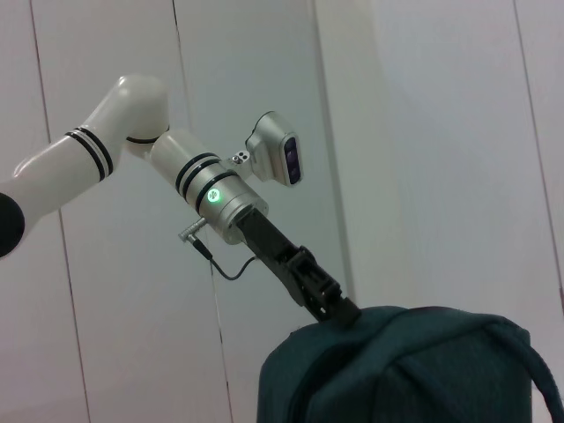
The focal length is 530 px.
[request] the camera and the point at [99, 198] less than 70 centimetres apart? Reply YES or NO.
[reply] NO
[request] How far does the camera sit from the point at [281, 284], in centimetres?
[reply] 146.6 centimetres
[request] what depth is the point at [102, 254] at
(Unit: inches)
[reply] 56.9 inches
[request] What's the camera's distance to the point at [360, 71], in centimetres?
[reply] 109.0 centimetres
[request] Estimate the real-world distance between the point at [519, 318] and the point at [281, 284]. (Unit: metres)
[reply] 0.830 metres
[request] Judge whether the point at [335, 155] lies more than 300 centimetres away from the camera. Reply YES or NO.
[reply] NO
